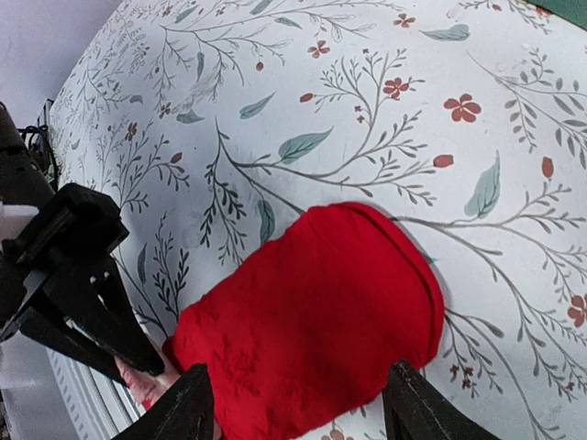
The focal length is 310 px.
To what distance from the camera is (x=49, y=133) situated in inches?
15.33

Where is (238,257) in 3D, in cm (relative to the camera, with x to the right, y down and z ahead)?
(-3.0, 2.1, 16.4)

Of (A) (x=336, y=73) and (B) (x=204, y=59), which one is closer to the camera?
(A) (x=336, y=73)

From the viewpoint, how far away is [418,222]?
126mm

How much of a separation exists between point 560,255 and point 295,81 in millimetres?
164

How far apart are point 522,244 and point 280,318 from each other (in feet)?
0.354

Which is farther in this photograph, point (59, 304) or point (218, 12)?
point (218, 12)

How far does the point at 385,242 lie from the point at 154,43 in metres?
0.306

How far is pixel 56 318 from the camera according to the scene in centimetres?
12.1

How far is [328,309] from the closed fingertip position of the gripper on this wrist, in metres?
0.039

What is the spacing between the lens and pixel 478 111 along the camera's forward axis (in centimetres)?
12.2

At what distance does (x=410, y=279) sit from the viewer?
0.385 ft

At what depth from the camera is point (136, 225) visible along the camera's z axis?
212 millimetres

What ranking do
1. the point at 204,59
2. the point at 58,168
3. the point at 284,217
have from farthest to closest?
1. the point at 58,168
2. the point at 204,59
3. the point at 284,217

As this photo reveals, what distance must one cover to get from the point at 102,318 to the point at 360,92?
0.568 feet

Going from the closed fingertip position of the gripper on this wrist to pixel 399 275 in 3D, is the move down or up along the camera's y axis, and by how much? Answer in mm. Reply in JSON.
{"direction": "up", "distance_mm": 29}

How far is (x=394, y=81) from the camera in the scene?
0.474ft

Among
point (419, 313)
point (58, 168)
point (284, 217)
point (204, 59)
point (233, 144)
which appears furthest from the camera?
point (58, 168)

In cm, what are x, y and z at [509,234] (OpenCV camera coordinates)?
(8.8, 0.7, 10.7)

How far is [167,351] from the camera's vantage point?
162 mm

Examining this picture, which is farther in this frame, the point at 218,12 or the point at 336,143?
the point at 218,12

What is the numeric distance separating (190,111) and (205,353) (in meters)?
0.164

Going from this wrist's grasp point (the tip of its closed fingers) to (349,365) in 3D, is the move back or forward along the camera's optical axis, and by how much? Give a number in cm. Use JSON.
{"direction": "forward", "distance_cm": 2.5}

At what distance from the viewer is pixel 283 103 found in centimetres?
17.3

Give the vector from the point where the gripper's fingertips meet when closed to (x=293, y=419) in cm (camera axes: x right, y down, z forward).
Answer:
(-0.2, 3.3, 2.1)

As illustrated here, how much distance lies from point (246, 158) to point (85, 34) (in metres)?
0.530

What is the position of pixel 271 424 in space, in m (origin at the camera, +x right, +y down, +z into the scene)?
(-0.010, 0.089, 0.115)
